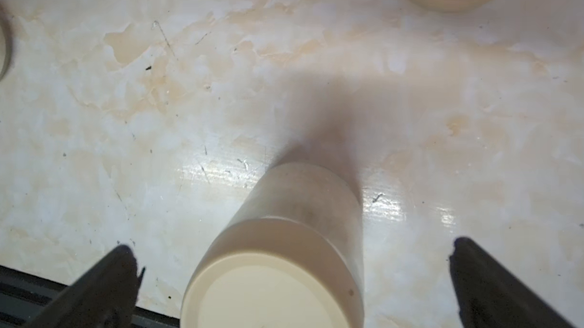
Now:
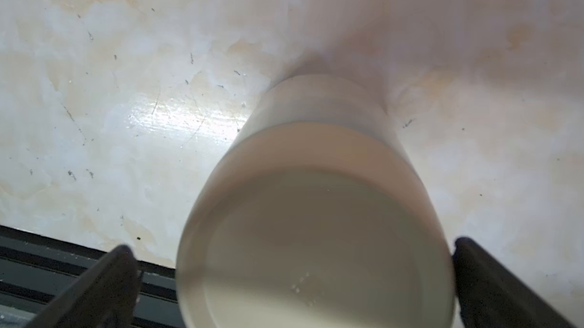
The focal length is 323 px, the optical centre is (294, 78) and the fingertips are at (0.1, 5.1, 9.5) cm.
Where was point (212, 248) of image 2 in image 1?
[202, 308]
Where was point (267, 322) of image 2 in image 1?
out of view
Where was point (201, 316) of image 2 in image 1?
out of view
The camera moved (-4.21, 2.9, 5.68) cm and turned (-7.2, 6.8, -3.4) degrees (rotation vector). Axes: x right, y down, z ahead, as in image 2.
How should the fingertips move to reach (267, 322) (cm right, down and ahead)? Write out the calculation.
Match in image 1: out of view, so can't triangulate
Depth by eye: about 9.1 cm
Right of the camera: about -0.7 cm
Down from the camera: about 6.5 cm
Offset = (right, down, depth) - fingertips = (-0.7, 6.5, 9.1) - (0.1, 5.1, 9.5) = (-0.8, 1.4, -0.4) cm
If I closed now, would that point be between the fingertips? maybe
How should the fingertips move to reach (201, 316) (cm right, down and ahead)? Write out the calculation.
Match in image 1: out of view, so can't triangulate
Depth by eye: about 9.3 cm
Right of the camera: about -2.7 cm
Down from the camera: about 6.4 cm
Offset = (right, down, depth) - fingertips = (-2.7, 6.4, 9.3) - (0.1, 5.1, 9.5) = (-2.8, 1.3, -0.2) cm
If I closed now, would that point be between the fingertips? maybe
